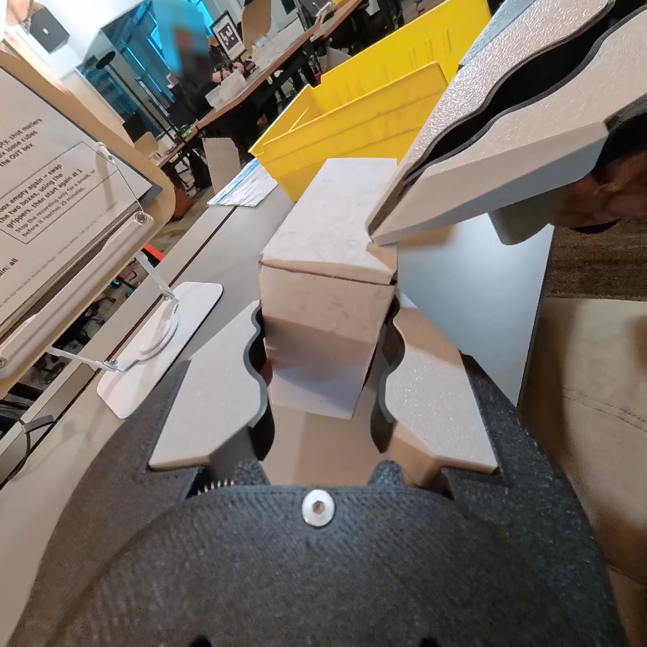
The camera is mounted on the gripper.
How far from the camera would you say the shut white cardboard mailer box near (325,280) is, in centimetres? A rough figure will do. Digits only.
10
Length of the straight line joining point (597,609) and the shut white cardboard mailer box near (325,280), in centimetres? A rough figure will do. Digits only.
9
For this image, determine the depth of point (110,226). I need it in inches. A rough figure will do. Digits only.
12
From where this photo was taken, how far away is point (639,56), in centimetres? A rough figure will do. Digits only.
7
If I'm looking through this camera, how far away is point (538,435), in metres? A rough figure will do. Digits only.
0.22
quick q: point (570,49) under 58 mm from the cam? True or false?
false
